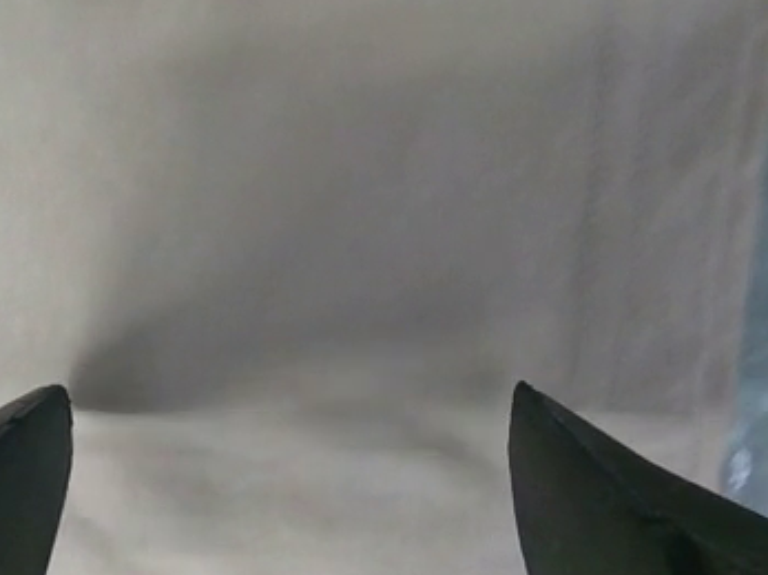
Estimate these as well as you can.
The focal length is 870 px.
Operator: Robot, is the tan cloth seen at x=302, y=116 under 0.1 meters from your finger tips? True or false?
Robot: True
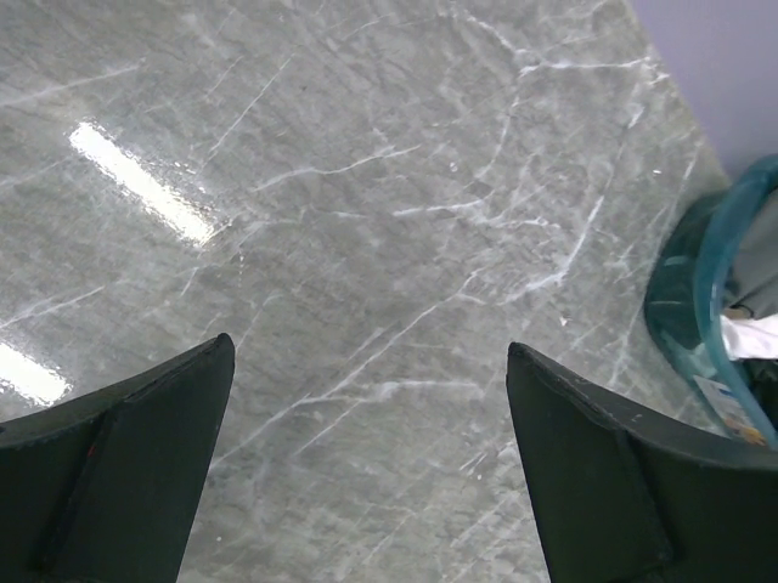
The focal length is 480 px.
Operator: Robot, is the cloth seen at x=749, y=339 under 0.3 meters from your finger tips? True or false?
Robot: False
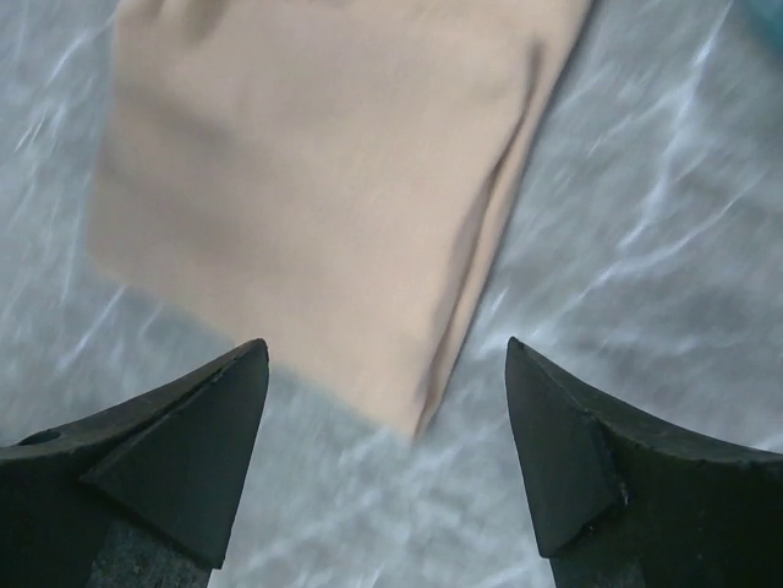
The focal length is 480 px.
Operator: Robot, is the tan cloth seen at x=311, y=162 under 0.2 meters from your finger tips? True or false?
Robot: True
